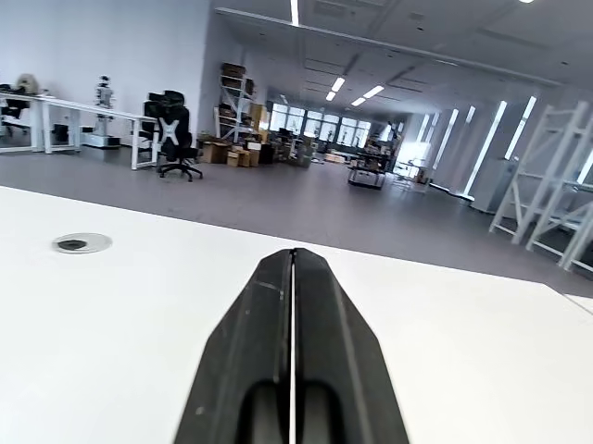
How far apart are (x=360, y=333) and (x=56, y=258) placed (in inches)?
13.90

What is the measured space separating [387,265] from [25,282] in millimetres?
437

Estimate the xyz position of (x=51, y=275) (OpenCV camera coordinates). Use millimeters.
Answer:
(-234, 36, 269)

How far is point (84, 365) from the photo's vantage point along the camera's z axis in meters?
0.187

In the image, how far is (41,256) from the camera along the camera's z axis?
29.4 cm

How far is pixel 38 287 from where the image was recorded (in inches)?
9.78

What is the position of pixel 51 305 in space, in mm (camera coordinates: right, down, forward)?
(-202, 56, 231)

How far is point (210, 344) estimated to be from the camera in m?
0.063

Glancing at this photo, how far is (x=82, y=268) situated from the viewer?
288mm

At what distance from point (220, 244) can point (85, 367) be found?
229 millimetres

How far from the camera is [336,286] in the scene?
2.85 inches

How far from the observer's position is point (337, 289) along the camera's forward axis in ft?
0.235

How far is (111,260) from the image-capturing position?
0.314 meters

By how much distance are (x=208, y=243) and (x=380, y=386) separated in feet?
1.207

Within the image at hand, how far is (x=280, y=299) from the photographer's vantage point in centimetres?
6.8

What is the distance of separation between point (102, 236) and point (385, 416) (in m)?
0.408

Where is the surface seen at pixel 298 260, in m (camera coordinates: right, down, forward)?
(0.001, 0.007, 0.084)
